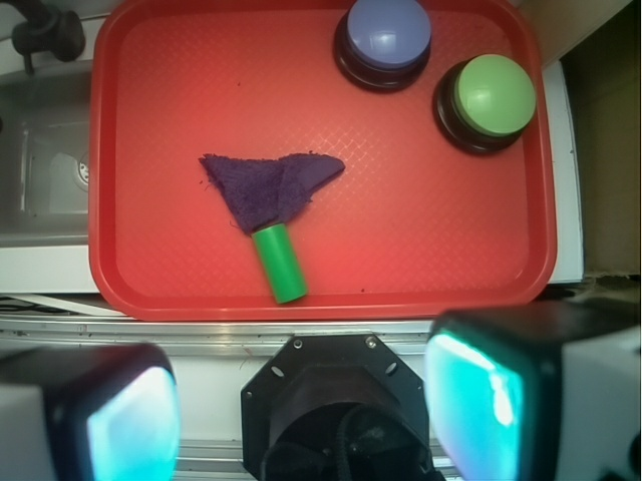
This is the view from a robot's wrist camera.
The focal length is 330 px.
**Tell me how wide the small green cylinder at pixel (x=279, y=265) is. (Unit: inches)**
Maybe 1.0 in.

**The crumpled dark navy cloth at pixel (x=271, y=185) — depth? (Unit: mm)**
Maybe 271 mm.

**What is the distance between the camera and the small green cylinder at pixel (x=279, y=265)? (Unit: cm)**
Roughly 26.4 cm.

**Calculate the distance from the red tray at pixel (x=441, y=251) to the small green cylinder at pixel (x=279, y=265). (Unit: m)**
Looks like 0.144 m.

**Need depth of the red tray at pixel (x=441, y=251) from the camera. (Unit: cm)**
29.0 cm, roughly.

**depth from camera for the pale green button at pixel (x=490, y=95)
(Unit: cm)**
Approximately 26.5 cm.

